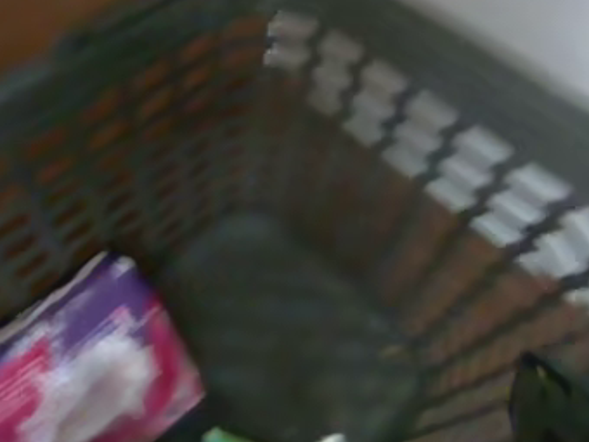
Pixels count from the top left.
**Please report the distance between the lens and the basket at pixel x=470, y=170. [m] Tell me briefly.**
0.340 m from the camera.

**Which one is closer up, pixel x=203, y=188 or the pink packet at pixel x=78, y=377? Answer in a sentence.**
It's the pink packet at pixel x=78, y=377.

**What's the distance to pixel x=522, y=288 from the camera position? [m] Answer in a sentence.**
It's about 0.353 m away.

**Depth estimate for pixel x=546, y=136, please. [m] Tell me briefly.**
Depth: 0.299 m.

